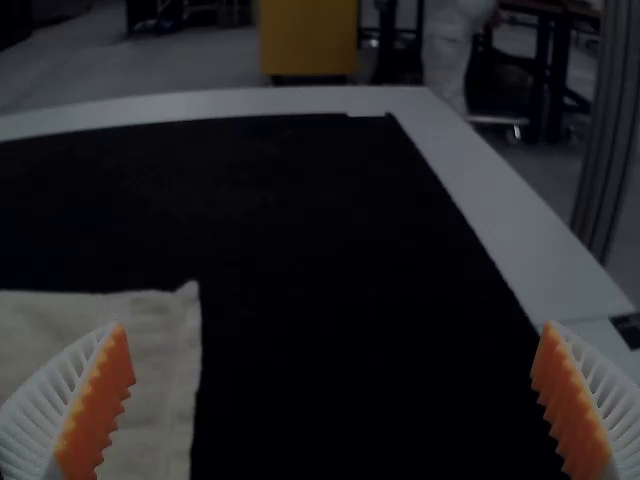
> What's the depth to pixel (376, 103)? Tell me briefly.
It's roughly 98.2 cm from the lens.
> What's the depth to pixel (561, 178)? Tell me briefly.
It's roughly 255.0 cm from the lens.
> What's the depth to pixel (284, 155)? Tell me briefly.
It's roughly 71.9 cm from the lens.
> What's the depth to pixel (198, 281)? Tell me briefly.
It's roughly 46.3 cm from the lens.
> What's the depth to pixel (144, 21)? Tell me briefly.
It's roughly 578.9 cm from the lens.
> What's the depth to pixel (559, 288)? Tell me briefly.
It's roughly 47.3 cm from the lens.
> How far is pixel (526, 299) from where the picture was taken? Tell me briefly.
45.9 cm or so.
